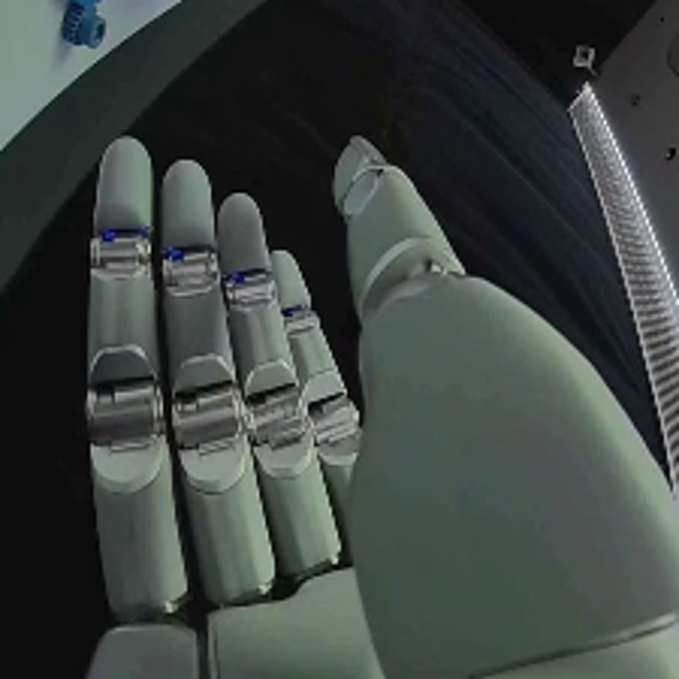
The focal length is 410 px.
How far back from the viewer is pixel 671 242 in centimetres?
157.7

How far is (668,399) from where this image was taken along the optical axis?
1406 mm

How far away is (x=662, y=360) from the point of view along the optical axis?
1485mm

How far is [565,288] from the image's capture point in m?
1.367

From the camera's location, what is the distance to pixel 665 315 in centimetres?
152.7

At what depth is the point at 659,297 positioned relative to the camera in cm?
158.1
